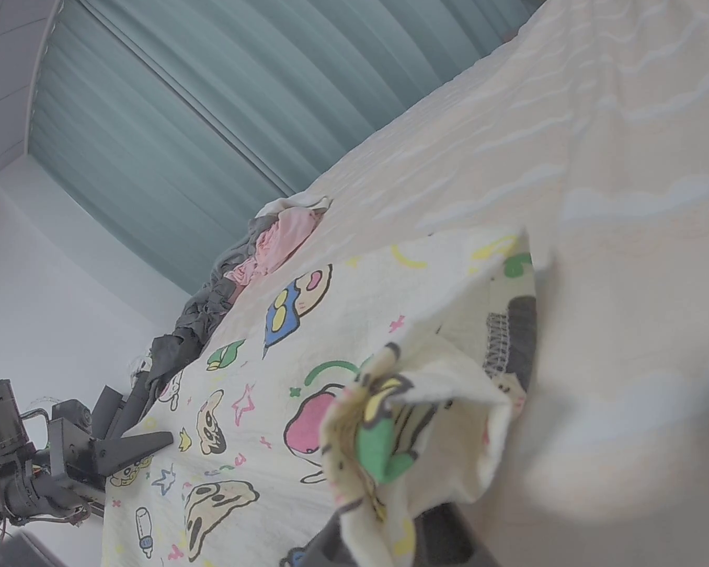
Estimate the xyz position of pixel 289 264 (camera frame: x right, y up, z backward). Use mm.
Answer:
(-108, 32, -455)

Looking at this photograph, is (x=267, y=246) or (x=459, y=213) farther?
(x=267, y=246)

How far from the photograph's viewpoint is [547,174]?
0.130m

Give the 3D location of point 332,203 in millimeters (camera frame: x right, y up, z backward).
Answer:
(-47, 166, -564)

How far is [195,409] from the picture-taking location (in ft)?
0.571

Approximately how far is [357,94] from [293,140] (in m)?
0.419

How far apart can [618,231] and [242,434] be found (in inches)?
7.41

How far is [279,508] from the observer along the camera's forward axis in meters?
0.076

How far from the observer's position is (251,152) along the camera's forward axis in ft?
4.840

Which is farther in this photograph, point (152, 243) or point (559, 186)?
point (152, 243)

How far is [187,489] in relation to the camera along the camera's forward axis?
10.5cm

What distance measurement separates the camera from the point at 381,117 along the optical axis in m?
1.238

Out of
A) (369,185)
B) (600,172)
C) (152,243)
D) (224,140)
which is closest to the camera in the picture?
(600,172)

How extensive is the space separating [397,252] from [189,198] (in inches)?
82.86

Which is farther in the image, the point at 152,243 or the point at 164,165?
the point at 152,243

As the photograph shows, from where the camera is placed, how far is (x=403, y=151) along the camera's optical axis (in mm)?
411

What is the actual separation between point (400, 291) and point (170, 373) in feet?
2.315

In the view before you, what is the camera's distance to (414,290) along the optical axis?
8.0 centimetres

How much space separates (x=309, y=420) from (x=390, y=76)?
4.721 ft

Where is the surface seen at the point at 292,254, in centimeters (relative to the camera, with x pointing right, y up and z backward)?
(-11.4, 5.4, -50.0)

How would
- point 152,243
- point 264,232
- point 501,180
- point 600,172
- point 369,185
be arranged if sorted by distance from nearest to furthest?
point 600,172
point 501,180
point 369,185
point 264,232
point 152,243

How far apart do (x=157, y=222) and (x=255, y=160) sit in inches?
42.25

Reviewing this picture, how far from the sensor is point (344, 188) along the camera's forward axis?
58.0cm
